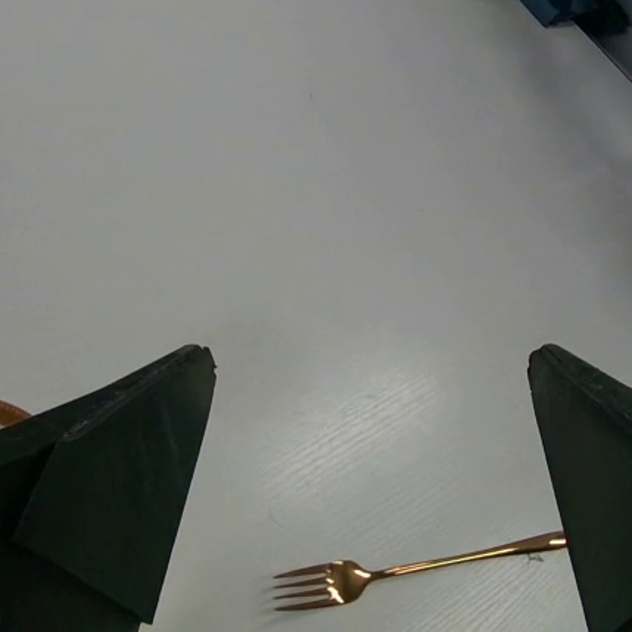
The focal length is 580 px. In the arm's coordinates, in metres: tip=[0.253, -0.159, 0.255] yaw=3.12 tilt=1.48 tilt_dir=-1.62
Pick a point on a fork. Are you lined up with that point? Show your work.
Fork: at (338, 584)
Where the gripper would land if lowered vertically: (258, 529)
Error right in the image ≈ 0.050 m
Error up in the image ≈ -0.027 m
Image right, in the arm's axes = (cos(yaw), sin(yaw)) = (cos(3.12), sin(3.12)) = (-1.000, 0.022)
Image up, in the arm's axes = (-sin(yaw), cos(yaw)) = (-0.022, -1.000)
Move = error right × image right + error up × image up = 0.050 × (-1.000, 0.022) + (-0.027) × (-0.022, -1.000) = (-0.049, 0.028) m
Target = tip + move = (0.253, -0.159) + (-0.049, 0.028) = (0.204, -0.131) m
Distance to move = √((-0.049)² + 0.028²) = 0.056 m
Lined up (within 0.02 m)? 0.056 ≥ 0.02, so no
